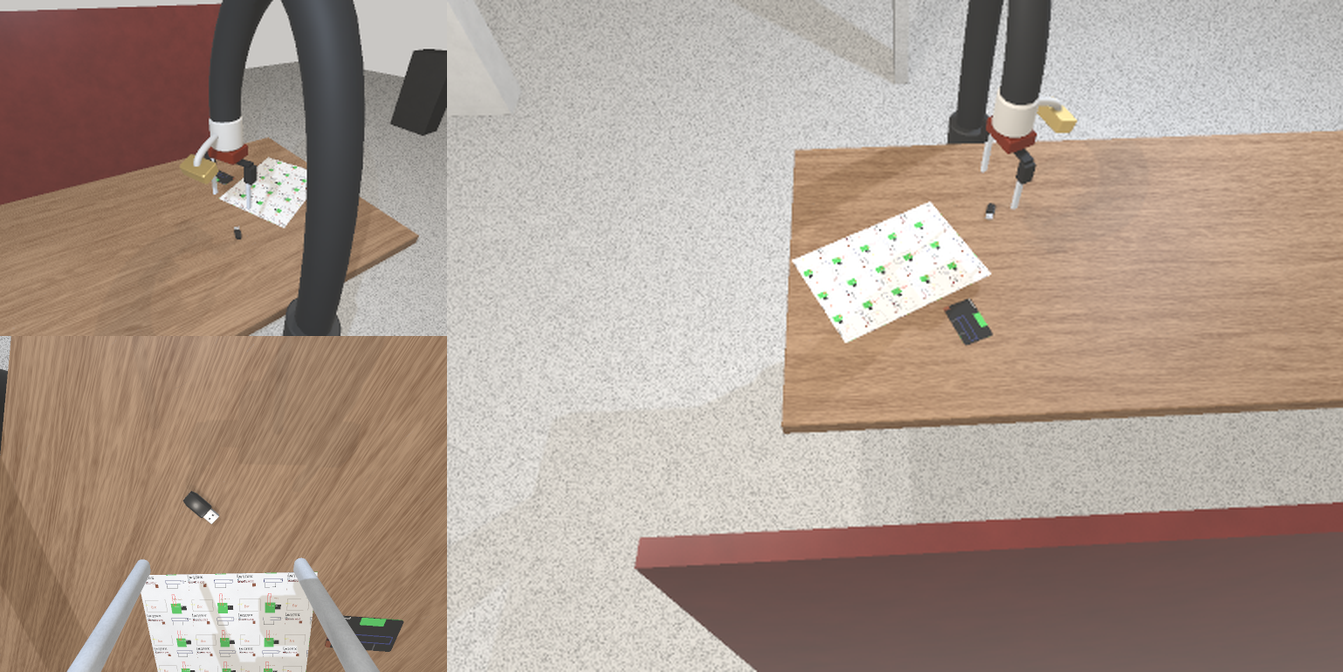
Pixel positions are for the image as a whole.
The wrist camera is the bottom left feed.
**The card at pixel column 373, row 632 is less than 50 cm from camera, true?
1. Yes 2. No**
1

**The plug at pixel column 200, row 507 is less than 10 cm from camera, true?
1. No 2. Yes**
1

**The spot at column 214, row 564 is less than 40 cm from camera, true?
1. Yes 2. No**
1

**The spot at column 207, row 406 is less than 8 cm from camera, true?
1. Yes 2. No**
2

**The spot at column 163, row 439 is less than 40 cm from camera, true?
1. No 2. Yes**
2

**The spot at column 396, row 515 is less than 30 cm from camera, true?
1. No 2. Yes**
2

